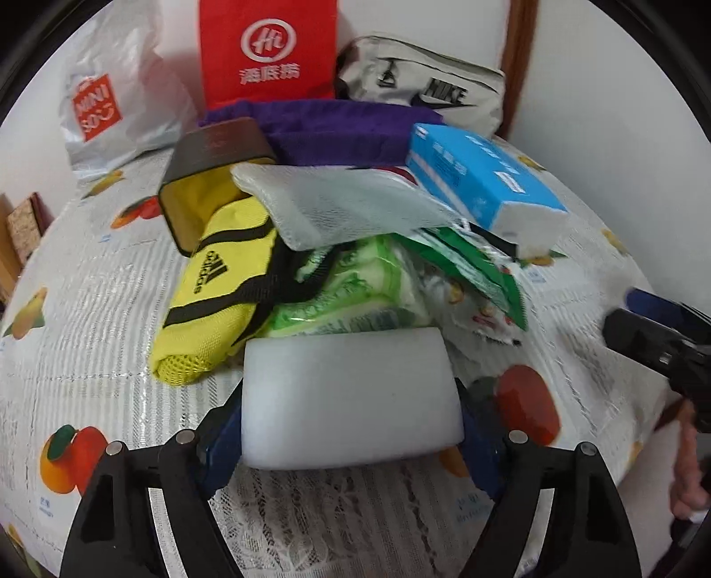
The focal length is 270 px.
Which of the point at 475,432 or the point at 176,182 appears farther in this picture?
the point at 176,182

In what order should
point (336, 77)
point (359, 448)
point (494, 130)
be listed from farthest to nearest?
point (494, 130), point (336, 77), point (359, 448)

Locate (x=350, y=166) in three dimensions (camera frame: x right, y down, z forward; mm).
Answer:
(0, -152, 263)

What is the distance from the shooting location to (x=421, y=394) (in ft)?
0.303

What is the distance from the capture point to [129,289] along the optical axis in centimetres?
14.8

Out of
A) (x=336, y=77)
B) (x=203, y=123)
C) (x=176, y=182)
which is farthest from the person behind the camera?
(x=336, y=77)

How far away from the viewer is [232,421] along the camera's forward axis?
8.0 centimetres

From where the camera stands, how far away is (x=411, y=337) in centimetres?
10.6

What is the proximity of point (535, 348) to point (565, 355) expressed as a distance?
0.096 feet

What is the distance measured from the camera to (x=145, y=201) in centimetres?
21.5

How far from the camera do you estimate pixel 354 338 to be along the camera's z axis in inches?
4.06

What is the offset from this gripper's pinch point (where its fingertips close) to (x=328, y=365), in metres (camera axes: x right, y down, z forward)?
(-0.008, -0.015, -0.035)

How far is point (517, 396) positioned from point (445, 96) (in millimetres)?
504

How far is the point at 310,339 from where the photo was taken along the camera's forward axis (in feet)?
0.332

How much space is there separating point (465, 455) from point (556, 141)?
0.760 metres

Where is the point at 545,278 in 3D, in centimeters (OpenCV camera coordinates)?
(16.2, -2.6, 18.5)

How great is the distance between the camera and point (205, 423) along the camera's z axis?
7.6cm

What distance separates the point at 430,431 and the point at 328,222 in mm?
84

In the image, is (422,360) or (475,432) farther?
(422,360)

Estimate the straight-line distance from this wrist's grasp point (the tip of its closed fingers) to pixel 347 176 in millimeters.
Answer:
107

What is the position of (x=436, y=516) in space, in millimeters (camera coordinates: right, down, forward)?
(37, 91, 89)

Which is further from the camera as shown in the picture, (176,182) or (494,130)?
(494,130)

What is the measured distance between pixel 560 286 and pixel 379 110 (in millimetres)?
395

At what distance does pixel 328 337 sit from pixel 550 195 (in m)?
0.212

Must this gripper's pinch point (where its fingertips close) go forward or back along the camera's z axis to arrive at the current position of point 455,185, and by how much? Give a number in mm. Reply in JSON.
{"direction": "forward", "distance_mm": 64}

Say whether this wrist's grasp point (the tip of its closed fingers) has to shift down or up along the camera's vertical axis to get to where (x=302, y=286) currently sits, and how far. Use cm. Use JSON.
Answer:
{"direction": "up", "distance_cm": 4.4}

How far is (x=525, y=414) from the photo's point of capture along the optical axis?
0.119 metres
